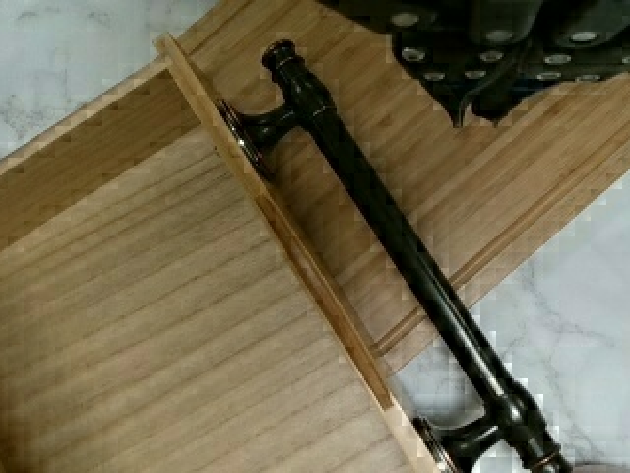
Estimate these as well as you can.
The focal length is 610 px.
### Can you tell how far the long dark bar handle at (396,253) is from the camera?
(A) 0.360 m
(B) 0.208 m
A

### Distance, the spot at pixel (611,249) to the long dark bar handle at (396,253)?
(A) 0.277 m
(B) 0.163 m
B

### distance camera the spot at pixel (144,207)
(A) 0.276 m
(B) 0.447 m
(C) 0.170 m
B

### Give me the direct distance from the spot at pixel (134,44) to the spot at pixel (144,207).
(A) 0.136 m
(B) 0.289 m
A

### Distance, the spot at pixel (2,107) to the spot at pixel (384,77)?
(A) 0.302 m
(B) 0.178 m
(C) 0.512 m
A

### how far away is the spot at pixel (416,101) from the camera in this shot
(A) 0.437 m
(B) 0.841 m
A

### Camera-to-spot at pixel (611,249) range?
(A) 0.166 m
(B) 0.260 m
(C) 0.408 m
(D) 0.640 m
C

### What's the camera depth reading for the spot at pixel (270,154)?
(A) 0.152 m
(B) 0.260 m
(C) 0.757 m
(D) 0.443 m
D

